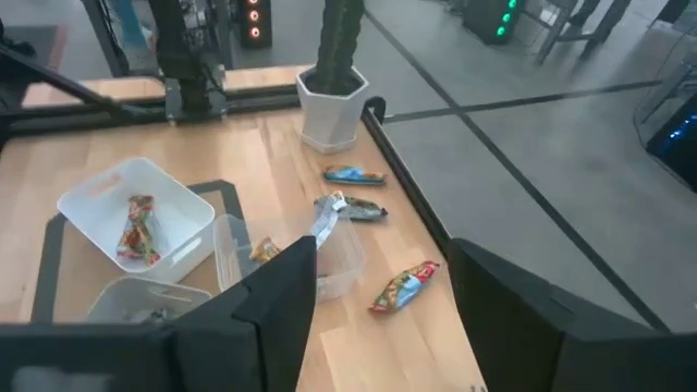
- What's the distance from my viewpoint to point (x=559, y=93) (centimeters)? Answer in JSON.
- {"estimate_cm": 279.5}
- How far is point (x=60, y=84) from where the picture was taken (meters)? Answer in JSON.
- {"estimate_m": 0.642}
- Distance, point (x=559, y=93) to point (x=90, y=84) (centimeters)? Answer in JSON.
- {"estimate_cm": 307.8}
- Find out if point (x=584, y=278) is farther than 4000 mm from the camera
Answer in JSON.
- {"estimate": false}
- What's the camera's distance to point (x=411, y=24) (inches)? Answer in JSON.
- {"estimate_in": 132.5}
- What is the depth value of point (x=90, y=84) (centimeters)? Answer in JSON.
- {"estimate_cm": 81.5}
